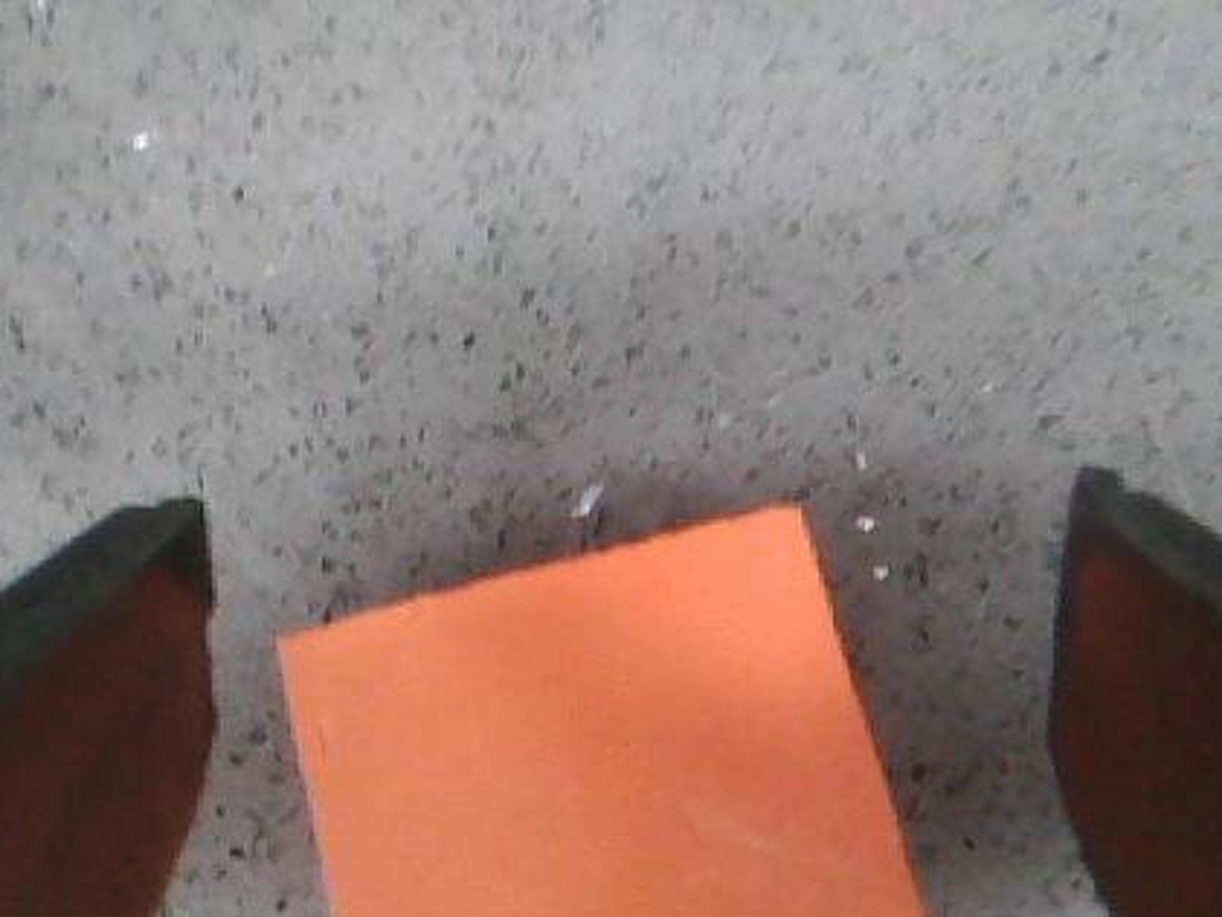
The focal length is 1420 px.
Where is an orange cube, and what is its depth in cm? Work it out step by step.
Location: (602, 793)
Endpoints: (329, 897), (877, 758)
Span in the image = √((877 − 329)² + (897 − 758)²) = 565 px
Actual span ≈ 5.8 cm
Depth = focal length × actual span ÷ span in the image = 1420 × 5.8 ÷ 565 = 14.6 cm
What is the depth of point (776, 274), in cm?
24.0
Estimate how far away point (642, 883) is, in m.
0.14
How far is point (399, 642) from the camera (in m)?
0.15
